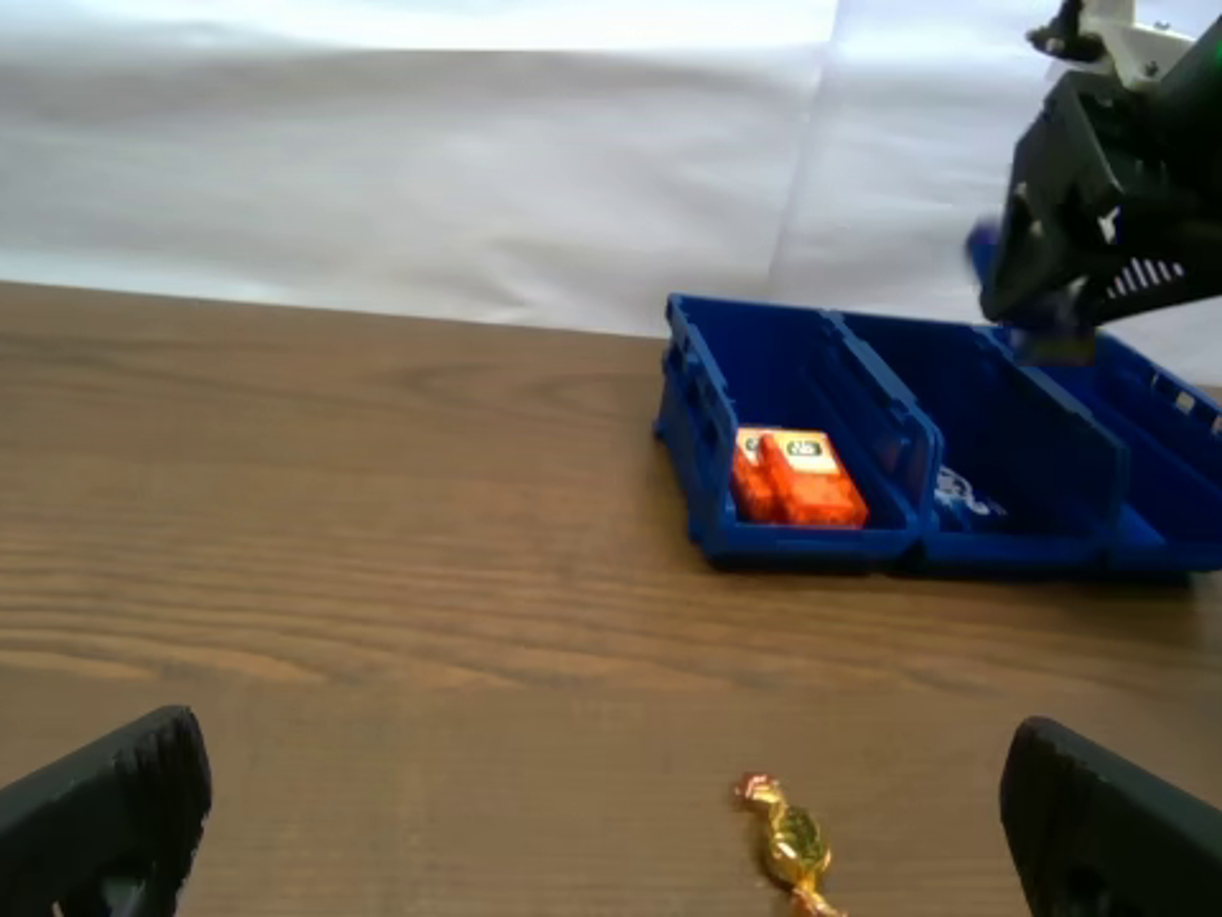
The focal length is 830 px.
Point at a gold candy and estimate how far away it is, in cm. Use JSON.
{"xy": [795, 841], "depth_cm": 26.7}
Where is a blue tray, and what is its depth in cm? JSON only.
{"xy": [1106, 472], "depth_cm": 39.3}
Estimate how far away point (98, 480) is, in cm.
38.7
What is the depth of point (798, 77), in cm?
51.3
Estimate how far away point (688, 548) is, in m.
0.41
